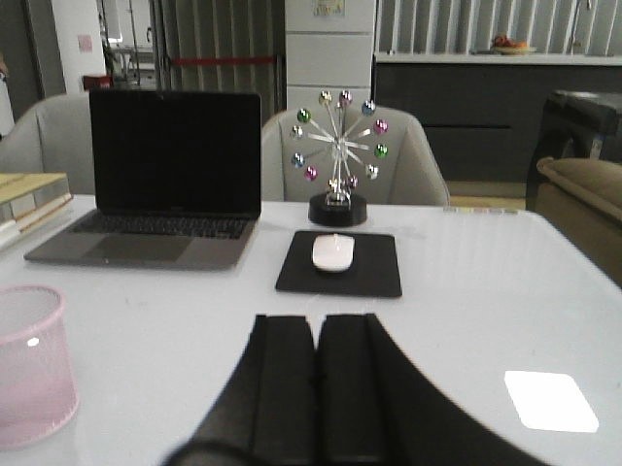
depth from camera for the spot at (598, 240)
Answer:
130.2 centimetres or so.
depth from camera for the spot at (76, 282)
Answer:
63.2 centimetres or so.
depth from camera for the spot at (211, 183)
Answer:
84.8 centimetres or so.
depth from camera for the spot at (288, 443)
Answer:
7.4 centimetres or so.
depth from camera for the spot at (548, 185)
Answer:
160.0 centimetres or so.
